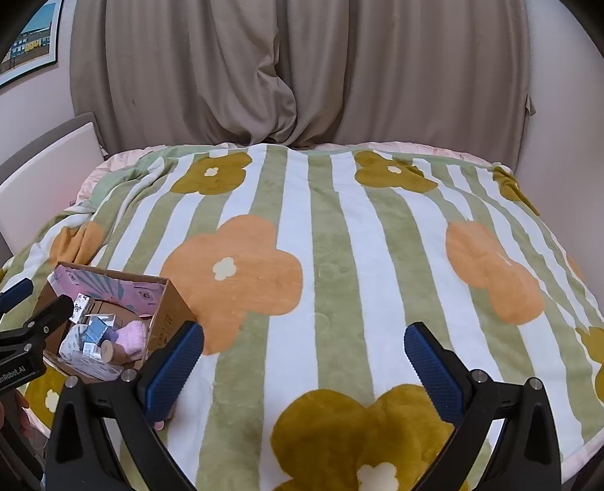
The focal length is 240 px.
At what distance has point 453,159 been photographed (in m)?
0.718

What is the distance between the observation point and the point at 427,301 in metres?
0.345

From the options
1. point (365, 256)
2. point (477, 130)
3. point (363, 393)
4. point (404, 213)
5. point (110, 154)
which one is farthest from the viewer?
point (110, 154)

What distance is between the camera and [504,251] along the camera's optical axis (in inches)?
15.98

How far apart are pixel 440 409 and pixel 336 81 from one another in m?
0.924

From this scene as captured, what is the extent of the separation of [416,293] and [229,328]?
30.0 cm

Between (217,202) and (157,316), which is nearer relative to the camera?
(157,316)

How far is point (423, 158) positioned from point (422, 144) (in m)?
0.145

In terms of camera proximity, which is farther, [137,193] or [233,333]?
[137,193]

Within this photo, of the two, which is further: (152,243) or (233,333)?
(152,243)

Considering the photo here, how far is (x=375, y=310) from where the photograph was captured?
0.343 metres

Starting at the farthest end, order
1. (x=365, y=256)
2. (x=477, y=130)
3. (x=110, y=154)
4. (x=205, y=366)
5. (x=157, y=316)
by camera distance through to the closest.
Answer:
(x=110, y=154)
(x=477, y=130)
(x=365, y=256)
(x=205, y=366)
(x=157, y=316)

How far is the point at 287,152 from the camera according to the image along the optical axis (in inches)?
30.09

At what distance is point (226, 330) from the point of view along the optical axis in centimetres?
32.7

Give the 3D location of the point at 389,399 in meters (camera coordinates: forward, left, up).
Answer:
(0.239, -0.109, -0.190)

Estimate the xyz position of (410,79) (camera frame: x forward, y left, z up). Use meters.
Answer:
(0.716, -0.431, 0.667)

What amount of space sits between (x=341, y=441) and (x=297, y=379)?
0.102 metres

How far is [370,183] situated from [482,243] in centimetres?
31.8

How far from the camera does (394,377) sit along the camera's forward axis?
0.866 ft

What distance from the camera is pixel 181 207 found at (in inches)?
21.41

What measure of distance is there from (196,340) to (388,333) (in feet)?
0.961

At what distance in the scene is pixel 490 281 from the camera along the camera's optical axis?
1.065 ft

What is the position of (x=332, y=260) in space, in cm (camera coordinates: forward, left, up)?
(40.8, -5.2, -2.6)
